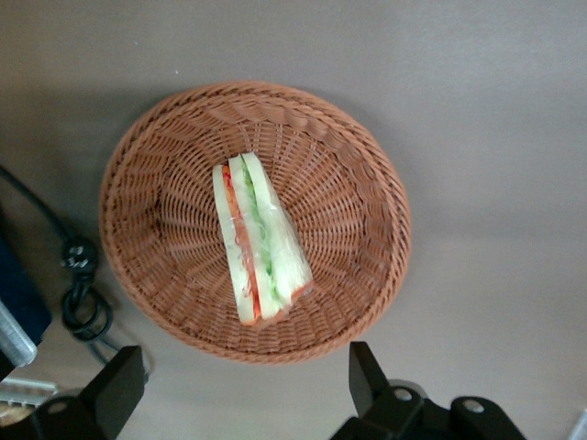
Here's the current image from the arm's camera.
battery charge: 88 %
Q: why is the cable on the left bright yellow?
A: the cable on the left is actually black, not yellow.
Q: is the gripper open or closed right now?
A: it's open, with a wide gap between the two black fingers.
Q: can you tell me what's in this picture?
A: it's a top-down view of a wrapped sandwich in a round brown wicker basket on a grey surface, with a black cable to the left and black gripper fingers at the bottom edge.
Q: Nearer to camera: the basket near <362, 196>, or the spot at pixel <388, 345>?
A: the basket near <362, 196>
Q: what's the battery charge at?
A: the battery charge is at 88 %.
Q: Need the closer of the spot at pixel <159, 350> and the spot at pixel <394, 243> to the camera.
A: the spot at pixel <394, 243>
